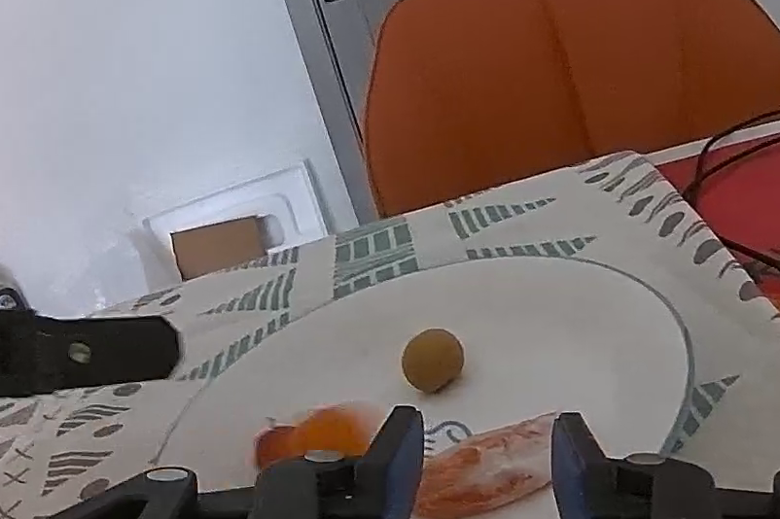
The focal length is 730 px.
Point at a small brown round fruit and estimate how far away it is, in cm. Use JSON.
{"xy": [433, 358], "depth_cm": 30.7}
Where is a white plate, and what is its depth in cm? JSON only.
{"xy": [557, 336], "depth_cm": 30.1}
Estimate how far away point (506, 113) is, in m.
0.771
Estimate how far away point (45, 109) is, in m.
1.582
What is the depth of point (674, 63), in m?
0.767
